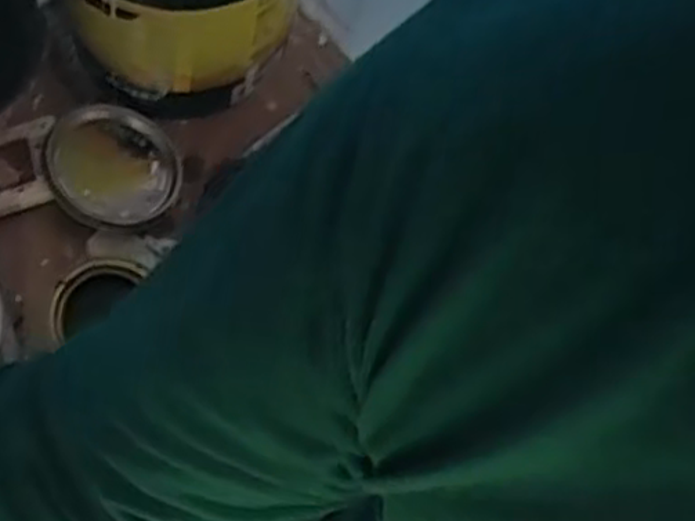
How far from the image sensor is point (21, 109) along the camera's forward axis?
0.64 metres

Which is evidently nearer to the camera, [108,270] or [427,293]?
[427,293]

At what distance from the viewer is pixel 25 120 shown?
0.64 metres

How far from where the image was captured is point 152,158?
0.65 meters

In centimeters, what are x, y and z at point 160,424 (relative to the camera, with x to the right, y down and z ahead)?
(-6.2, 5.5, 31.9)

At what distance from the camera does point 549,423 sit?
210 mm

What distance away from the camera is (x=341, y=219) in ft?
0.78

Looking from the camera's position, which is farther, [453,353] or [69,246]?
[69,246]

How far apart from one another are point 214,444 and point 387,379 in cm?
9.6

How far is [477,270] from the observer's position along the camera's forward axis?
210 millimetres

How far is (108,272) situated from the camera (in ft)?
1.81

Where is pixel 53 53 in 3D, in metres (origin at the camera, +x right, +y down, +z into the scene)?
(-0.207, -0.147, 0.651)

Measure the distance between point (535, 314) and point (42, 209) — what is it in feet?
1.55

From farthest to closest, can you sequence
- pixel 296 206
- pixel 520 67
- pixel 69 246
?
pixel 69 246
pixel 296 206
pixel 520 67

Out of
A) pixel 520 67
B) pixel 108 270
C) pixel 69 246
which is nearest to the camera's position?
pixel 520 67

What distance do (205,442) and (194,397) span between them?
15 mm

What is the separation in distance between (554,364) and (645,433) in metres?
0.02

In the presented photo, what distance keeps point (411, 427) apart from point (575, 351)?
48 millimetres

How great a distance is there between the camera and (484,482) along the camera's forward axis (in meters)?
0.22

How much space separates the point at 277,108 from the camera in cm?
70.5

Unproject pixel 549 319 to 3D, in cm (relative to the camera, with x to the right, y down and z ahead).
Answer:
(3.9, 1.1, 20.6)

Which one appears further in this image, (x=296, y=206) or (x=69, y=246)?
(x=69, y=246)
